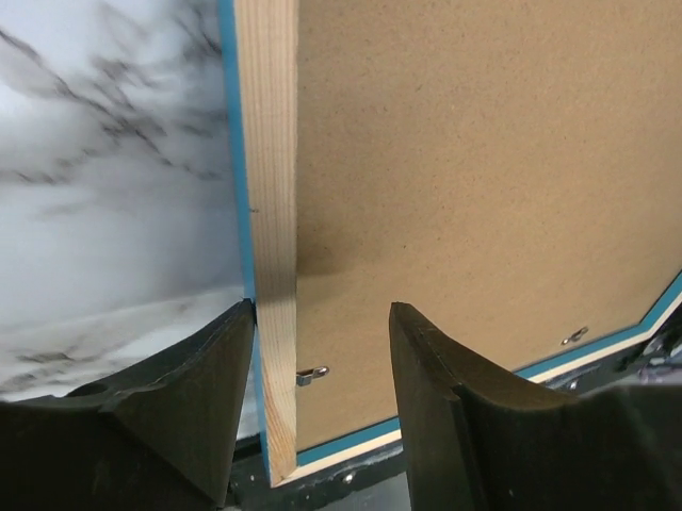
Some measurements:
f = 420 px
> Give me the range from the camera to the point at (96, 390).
7.3 cm
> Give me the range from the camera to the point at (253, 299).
14.9 cm
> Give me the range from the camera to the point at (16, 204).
11.1 cm
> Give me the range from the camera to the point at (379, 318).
20.2 cm
